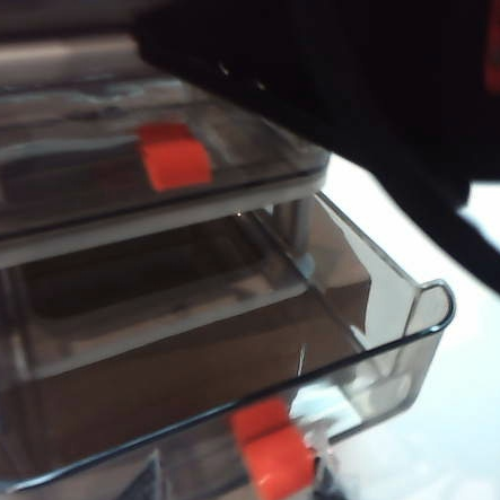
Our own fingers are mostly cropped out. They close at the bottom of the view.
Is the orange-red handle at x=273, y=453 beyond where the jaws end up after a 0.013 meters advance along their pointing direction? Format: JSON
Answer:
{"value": true}
